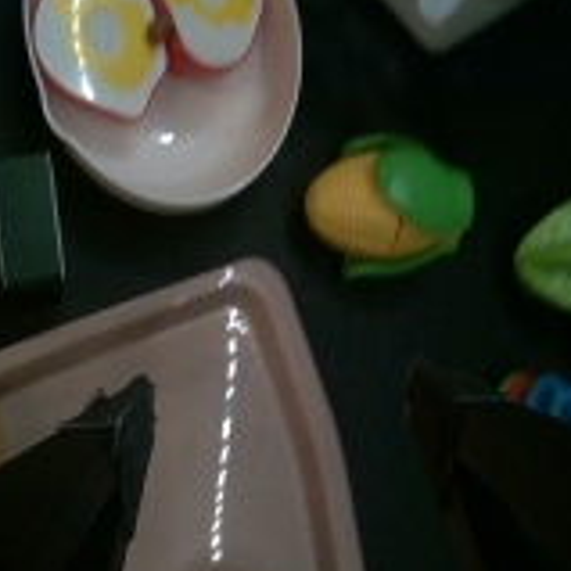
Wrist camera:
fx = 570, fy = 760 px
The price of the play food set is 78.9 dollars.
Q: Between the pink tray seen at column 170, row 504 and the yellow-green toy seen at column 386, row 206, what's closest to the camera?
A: the pink tray
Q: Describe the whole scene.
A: Several toy-like items and dishes sit on a dark surface, seen between two dark gripper fingers. There is a shallow tray at the lower left and a round bowl holding red, white and yellow pieces at the upper left. Other colourful items are on the right, some of them cut off by the edge of the photo.
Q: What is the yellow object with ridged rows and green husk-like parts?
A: A toy ear of corn.
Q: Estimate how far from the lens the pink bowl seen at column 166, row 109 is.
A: roughly 0.260 m
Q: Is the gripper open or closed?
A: It is open.
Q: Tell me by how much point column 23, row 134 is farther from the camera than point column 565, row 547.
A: roughly 0.150 m
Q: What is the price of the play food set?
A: 78.9 dollars
